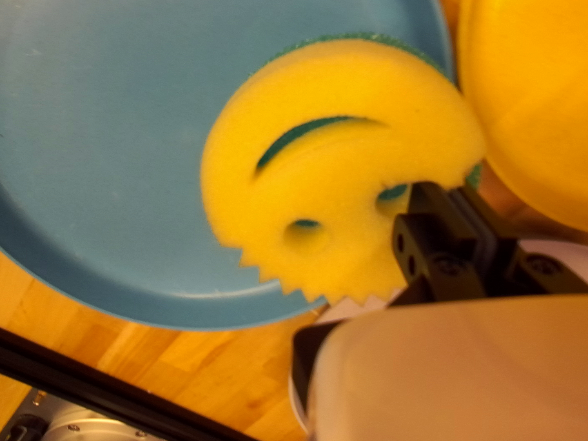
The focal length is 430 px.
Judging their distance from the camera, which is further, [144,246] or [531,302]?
[144,246]

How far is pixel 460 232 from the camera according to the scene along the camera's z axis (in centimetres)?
12.2

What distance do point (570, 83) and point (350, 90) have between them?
0.145 meters

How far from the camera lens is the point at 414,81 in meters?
0.130

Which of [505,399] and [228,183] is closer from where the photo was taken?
[505,399]

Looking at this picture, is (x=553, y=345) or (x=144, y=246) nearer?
(x=553, y=345)

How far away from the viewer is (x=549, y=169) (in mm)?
239

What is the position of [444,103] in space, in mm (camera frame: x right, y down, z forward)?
(45, -35, 134)

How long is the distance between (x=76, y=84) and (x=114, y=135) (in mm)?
30

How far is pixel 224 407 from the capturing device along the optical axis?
0.360 metres

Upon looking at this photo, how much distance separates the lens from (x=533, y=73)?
0.212 meters

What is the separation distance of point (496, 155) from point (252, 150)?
0.138 meters

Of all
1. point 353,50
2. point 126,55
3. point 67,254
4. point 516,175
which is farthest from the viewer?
point 67,254

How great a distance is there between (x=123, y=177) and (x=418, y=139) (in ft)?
0.542

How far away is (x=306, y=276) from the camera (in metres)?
0.174

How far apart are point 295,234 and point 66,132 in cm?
14.0

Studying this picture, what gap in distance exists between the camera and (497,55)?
0.678 feet

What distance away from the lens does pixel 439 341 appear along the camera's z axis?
0.074 meters

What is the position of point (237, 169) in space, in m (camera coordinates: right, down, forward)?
(-0.019, -0.017, 0.144)

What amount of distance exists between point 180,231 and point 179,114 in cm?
7.3

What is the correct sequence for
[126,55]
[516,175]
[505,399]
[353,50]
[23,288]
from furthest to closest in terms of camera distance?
[23,288], [516,175], [126,55], [353,50], [505,399]

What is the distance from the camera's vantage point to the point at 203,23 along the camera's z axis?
0.194 metres

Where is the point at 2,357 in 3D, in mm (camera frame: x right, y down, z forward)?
(-206, 97, 293)
